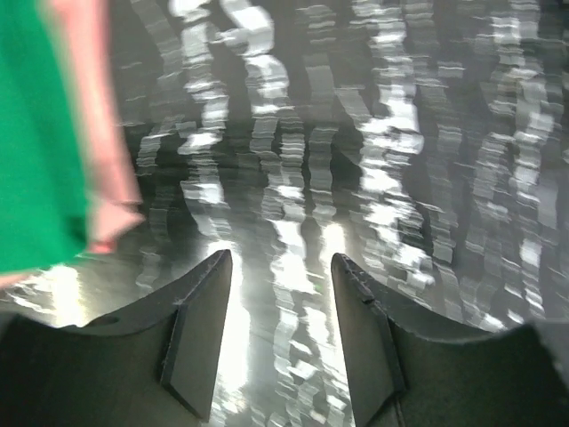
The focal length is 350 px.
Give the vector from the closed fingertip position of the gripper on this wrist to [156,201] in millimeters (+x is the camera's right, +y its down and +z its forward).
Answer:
(-94, -31, 106)

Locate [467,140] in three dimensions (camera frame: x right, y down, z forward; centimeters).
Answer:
(20.3, -8.5, 38.5)

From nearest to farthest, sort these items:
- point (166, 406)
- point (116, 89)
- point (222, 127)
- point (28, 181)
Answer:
point (166, 406)
point (28, 181)
point (116, 89)
point (222, 127)

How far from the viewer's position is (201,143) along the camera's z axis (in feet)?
0.88

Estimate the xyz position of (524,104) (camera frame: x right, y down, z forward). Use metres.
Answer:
(0.294, -0.139, 0.423)

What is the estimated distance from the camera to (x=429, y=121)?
0.36 metres

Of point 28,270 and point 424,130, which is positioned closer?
point 28,270

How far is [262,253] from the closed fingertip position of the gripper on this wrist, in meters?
0.14

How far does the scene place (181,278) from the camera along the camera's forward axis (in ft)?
0.35

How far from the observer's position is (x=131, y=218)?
0.740 feet

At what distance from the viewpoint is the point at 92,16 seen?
0.23 meters

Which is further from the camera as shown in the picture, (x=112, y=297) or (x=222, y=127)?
(x=222, y=127)

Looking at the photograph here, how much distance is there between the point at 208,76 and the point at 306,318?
0.22 meters

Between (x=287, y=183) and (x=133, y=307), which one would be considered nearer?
(x=133, y=307)

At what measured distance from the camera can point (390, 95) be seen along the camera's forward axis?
1.118 feet

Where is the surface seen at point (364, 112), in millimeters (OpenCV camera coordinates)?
(74, -99, 328)

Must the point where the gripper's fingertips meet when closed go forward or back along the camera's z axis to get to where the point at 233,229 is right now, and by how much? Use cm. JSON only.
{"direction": "forward", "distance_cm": 13.0}

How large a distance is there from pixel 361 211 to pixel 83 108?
238 mm

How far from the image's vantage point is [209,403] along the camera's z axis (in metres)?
0.12

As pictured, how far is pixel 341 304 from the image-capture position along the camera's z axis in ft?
0.43

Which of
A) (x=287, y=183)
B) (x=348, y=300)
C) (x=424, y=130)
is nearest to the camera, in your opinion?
(x=348, y=300)

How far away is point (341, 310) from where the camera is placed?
131 millimetres

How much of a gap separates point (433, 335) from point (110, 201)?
0.699 ft

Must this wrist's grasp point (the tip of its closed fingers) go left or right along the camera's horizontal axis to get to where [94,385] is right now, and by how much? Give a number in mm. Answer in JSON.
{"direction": "left", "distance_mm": 27}

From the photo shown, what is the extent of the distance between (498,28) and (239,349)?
45.4 centimetres

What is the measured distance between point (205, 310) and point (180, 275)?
0.17 m

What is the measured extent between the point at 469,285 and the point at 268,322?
24.5cm
